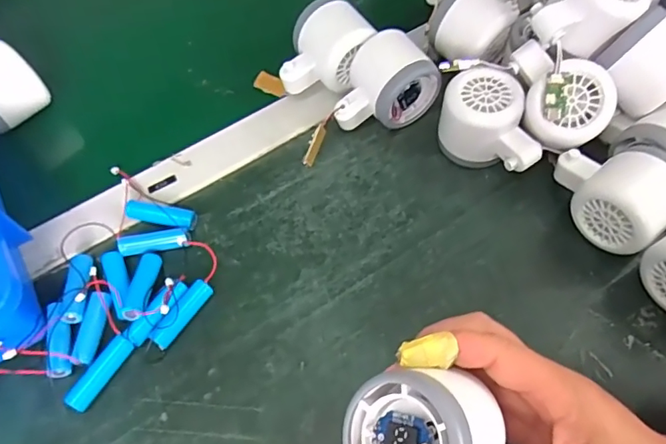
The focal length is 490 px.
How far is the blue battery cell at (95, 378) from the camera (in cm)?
31.9
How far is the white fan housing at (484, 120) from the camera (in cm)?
37.7
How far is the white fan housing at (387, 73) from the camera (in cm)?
40.1
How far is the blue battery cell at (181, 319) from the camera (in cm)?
33.6
